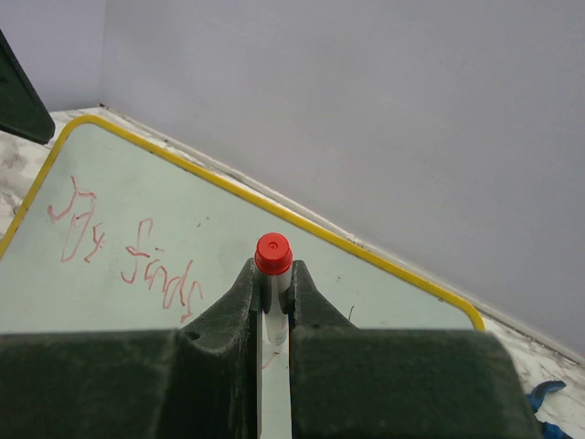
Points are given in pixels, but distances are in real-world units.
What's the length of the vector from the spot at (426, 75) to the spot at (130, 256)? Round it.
50 cm.
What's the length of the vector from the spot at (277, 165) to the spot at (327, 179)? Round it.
10 cm.
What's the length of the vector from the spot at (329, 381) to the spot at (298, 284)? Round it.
7 cm.
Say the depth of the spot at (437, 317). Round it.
20 cm.
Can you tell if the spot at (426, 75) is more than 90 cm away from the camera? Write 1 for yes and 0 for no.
0
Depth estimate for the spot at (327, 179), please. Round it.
65 cm.
